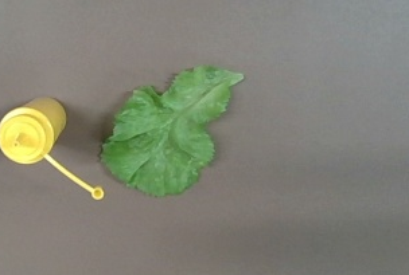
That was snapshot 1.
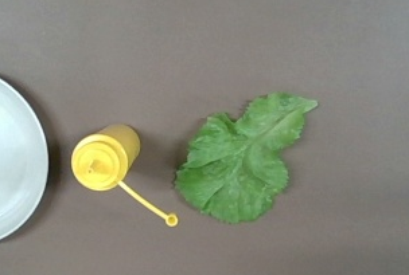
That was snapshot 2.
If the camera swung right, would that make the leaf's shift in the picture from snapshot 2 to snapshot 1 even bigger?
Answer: Yes
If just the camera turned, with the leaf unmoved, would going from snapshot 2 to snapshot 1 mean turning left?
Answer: No
